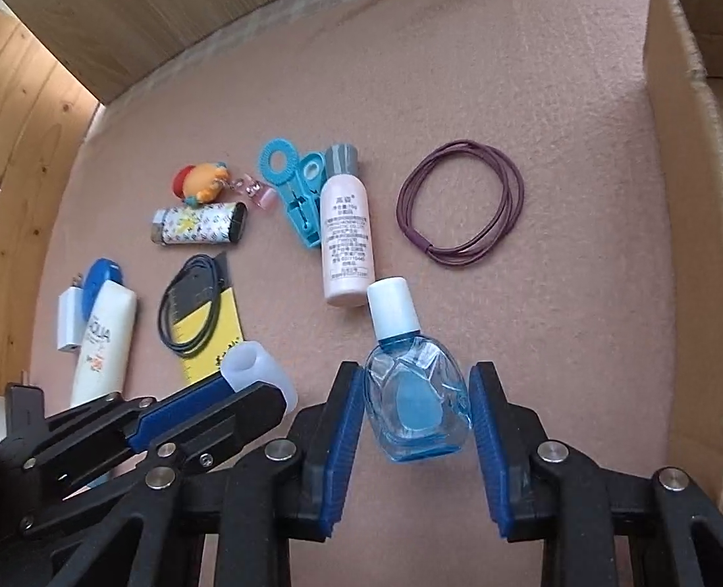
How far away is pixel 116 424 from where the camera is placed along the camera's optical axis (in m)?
0.133

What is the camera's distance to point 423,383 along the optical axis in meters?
0.111

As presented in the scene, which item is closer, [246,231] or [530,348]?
[530,348]

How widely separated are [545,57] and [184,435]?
21.5 cm

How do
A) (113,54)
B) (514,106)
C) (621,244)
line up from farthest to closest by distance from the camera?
(113,54)
(514,106)
(621,244)

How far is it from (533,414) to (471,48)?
17.3 cm

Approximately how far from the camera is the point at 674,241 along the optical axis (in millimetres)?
109

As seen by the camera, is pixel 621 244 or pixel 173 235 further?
pixel 173 235

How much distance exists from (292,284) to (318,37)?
16.7 centimetres

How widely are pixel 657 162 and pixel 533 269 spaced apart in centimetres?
6.9

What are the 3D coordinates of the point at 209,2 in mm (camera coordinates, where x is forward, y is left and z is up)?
(273, 145, 250)

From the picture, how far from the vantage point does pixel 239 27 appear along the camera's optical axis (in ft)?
0.933

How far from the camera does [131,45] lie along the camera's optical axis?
31.5cm

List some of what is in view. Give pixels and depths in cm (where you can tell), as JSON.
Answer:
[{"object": "cardboard box", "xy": [686, 221], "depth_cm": 9.1}, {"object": "purple band ring", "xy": [459, 203]}, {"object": "pink bottle", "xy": [344, 241], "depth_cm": 15.6}, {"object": "little blue bottle", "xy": [413, 397], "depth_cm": 11.1}, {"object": "light blue clip", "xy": [299, 198], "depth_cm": 17.1}]

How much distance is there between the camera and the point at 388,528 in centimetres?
14.1

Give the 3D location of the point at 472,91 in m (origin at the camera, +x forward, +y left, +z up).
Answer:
(0.164, -0.049, 0.093)

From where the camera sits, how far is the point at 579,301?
127 millimetres

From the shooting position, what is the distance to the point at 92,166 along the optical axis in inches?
14.07
